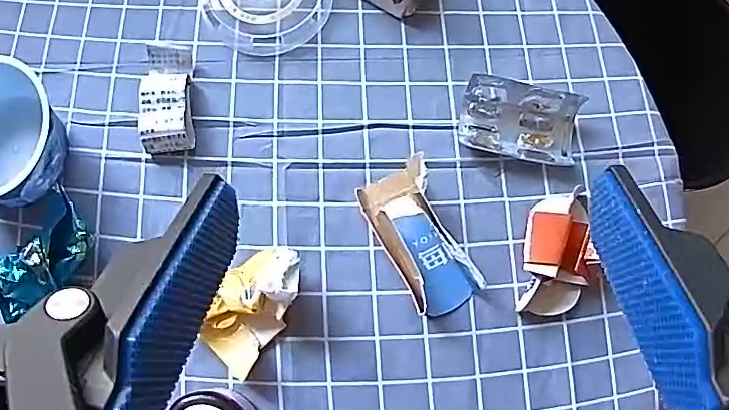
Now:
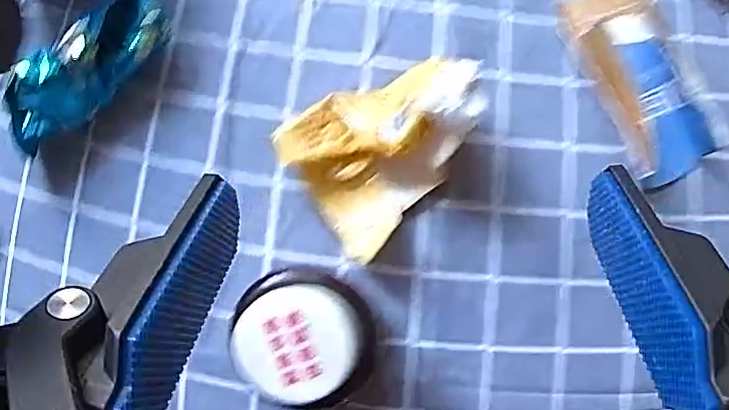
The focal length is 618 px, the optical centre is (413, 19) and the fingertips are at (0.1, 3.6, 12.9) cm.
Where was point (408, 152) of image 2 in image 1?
[257, 312]
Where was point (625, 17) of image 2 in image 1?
[404, 198]
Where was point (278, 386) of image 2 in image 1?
out of view
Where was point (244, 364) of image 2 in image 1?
out of view
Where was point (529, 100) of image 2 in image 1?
[343, 263]
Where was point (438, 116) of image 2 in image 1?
[271, 293]
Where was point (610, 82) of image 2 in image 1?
[391, 250]
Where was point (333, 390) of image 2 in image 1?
out of view
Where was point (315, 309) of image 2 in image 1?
out of view
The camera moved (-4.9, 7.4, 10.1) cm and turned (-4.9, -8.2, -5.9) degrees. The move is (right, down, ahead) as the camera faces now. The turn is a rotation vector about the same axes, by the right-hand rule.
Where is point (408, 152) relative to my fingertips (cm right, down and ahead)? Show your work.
In image 1: (257, 312)
Lens distortion: too large to triangulate
Depth by eye ≈ 20.8 cm
Right of the camera = (x - centre x) · depth / focal length = (408 - 413) · 20.8 / 618 = -0.2 cm
Down from the camera = (y - centre y) · depth / focal length = (152 - 19) · 20.8 / 618 = 4.5 cm
Offset = (right, down, depth) - fingertips = (-0.2, 4.5, 20.8) - (0.1, 3.6, 12.9) = (-0.3, 0.9, 7.9) cm
Between the fingers? no
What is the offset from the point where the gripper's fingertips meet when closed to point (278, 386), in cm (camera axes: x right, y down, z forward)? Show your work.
In image 1: out of view, so can't triangulate
Depth by eye ≈ 12.7 cm
Right of the camera ≈ -3.2 cm
Down from the camera ≈ 8.8 cm
Offset = (right, down, depth) - fingertips = (-3.2, 8.8, 12.7) - (0.1, 3.6, 12.9) = (-3.3, 5.2, -0.2) cm
Between the fingers? no
